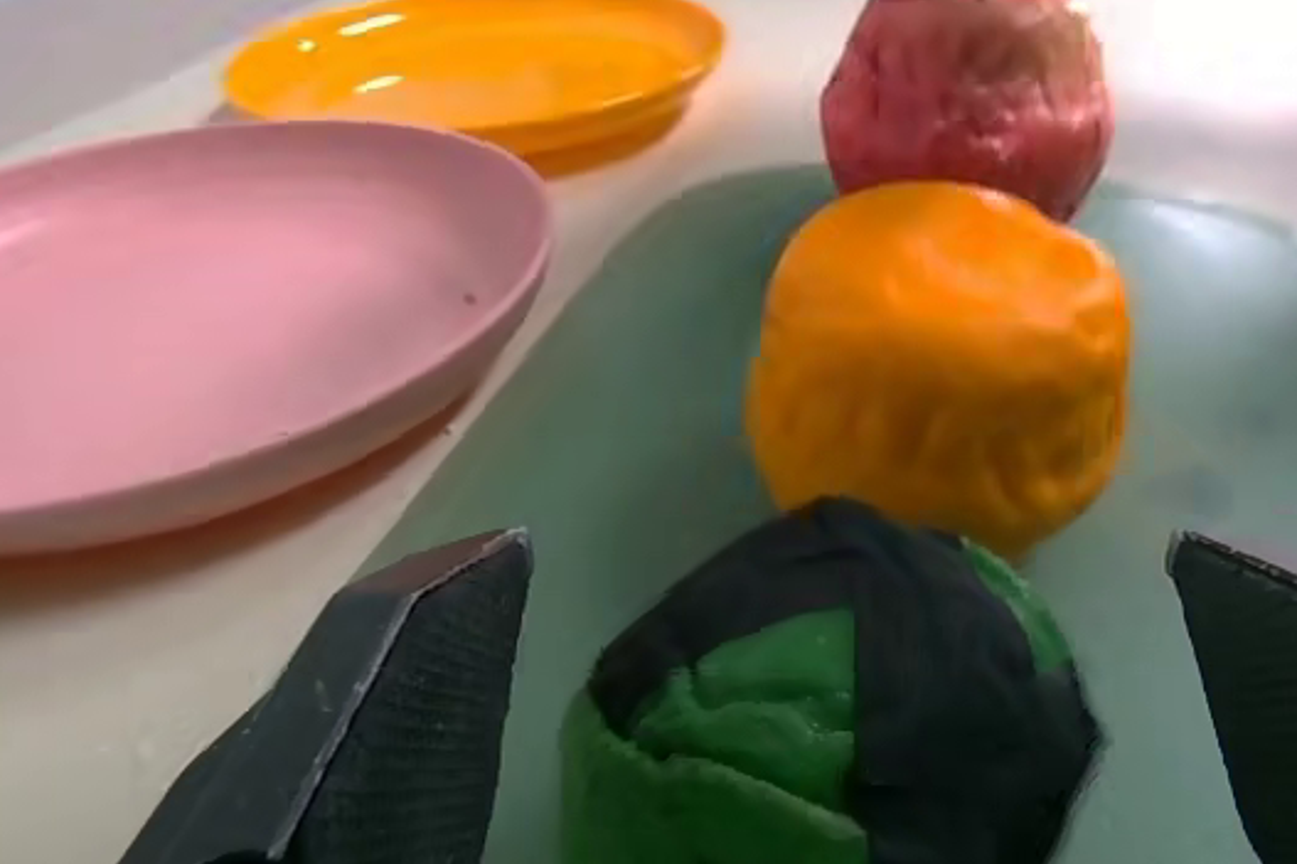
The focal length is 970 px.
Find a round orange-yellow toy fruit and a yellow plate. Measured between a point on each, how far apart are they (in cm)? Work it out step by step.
Round orange-yellow toy fruit: at (938, 375), depth ~ 14.2 cm
Yellow plate: at (532, 67), depth ~ 41.4 cm
Gap across the image ~ 20.4 cm
Depth gap = 41.4 - 14.2 = 27.2 cm
Distance = sqrt(gap across the image**2 + depth gap**2) = sqrt(20.4**2 + 27.2**2) = 34.0 cm
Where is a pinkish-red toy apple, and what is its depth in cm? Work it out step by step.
Pixel: (970, 75)
Edges: (837, 69), (1108, 103)
Size in pixels = sqrt((1108 - 837)**2 + (103 - 69)**2) = 273 px
Real size ~ 6.8 cm
Distance = focal length * real size / size in pixels = 970 * 6.8 / 273 = 24.2 cm
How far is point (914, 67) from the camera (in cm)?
23.1
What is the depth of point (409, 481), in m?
0.205
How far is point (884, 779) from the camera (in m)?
0.090
